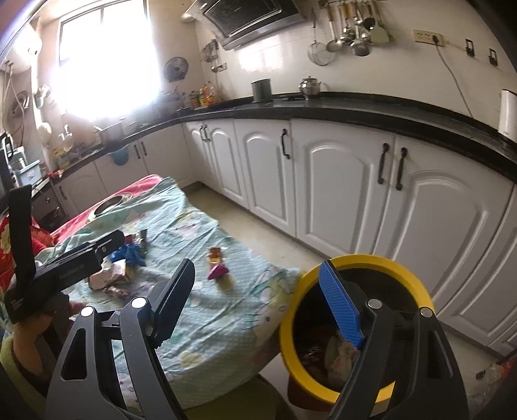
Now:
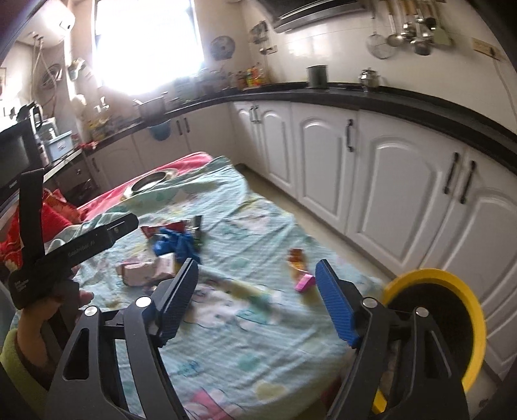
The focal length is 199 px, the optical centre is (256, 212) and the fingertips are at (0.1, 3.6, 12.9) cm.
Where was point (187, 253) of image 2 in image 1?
[134, 258]
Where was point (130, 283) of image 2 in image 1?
[94, 287]
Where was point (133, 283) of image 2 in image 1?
[96, 287]
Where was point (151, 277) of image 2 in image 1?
[108, 280]
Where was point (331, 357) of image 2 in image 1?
[239, 331]
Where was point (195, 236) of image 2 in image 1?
[141, 246]
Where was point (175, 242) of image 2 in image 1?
[125, 251]
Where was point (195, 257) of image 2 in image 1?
[141, 261]
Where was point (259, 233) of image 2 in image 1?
[189, 238]
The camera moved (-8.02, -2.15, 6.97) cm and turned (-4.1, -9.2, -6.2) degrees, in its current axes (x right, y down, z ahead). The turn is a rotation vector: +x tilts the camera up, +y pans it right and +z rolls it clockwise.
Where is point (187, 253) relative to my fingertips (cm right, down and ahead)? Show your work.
Same point in image 1: (134, 258)
Lens distortion: too large to triangulate
Estimated depth ≈ 28.7 cm
Right of the camera ≈ -10.6 cm
Down from the camera ≈ 6.4 cm
Offset = (right, down, depth) - fingertips = (-10.6, 6.4, 28.7) - (0.1, 3.6, 12.9) = (-10.7, 2.8, 15.8) cm
Would closing now pinch that exact spot? no
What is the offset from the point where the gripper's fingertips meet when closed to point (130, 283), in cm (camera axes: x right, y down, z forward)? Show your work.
Same point in image 1: (94, 287)
Lens distortion: too large to triangulate
Estimated depth ≈ 25.9 cm
Right of the camera ≈ -20.5 cm
Down from the camera ≈ 11.5 cm
Offset = (right, down, depth) - fingertips = (-20.5, 11.5, 25.9) - (0.1, 3.6, 12.9) = (-20.6, 7.9, 13.0) cm
Would closing now pinch that exact spot? no
